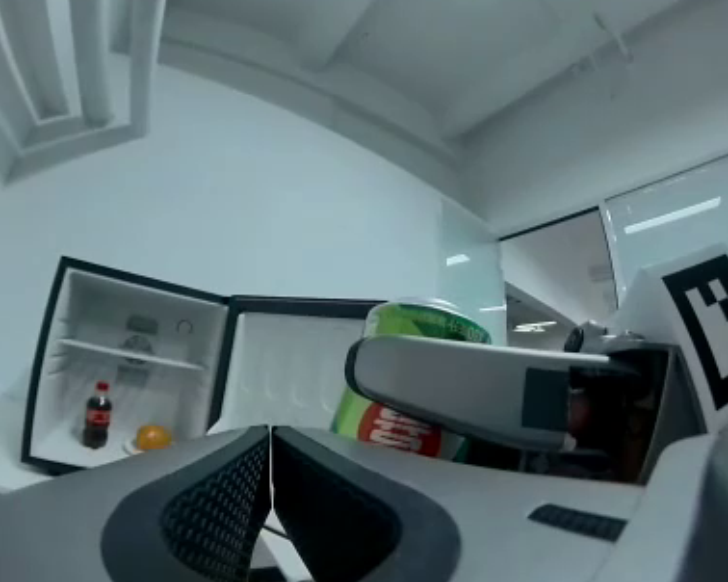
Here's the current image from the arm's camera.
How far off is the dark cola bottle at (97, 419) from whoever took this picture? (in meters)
About 0.431 meters.
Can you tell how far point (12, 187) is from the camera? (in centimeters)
About 53.9 centimeters.
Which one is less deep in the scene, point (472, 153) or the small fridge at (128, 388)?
The small fridge at (128, 388).
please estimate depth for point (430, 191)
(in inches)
About 84.2 inches.
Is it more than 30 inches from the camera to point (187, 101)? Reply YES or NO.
YES.
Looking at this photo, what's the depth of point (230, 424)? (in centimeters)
About 50.9 centimeters.
